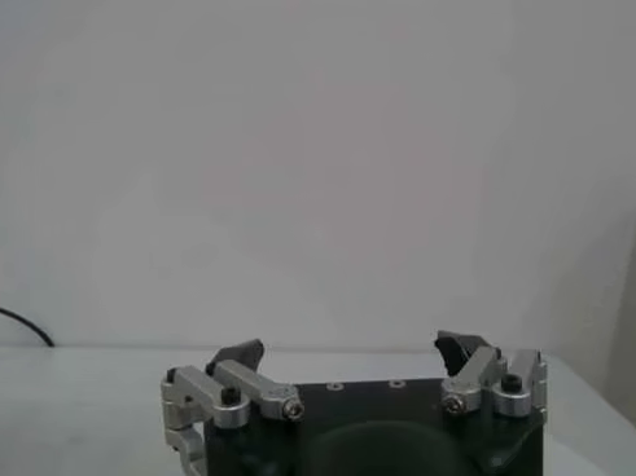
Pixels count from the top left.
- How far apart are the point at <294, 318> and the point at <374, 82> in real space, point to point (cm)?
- about 32.9 centimeters
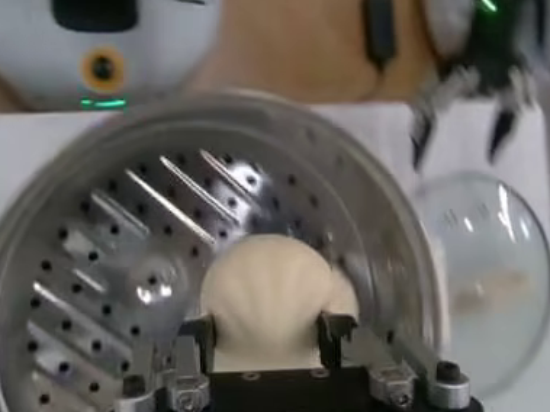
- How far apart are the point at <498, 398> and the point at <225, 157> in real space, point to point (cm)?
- about 52.4 centimeters
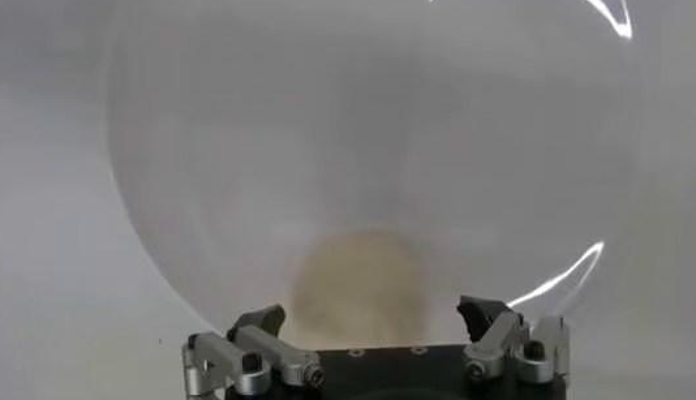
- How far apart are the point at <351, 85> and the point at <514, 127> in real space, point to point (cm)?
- about 10.5 centimeters
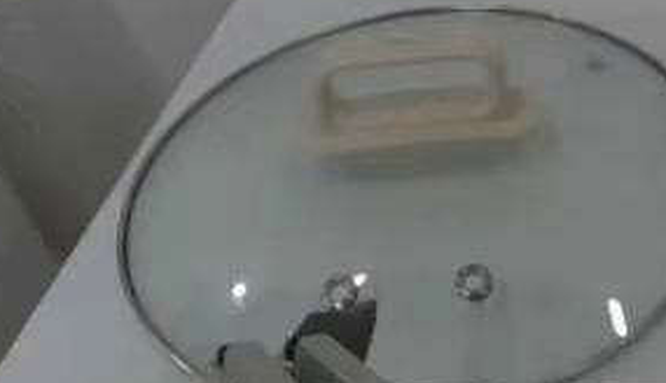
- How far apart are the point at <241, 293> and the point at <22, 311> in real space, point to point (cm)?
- about 49.0 centimeters
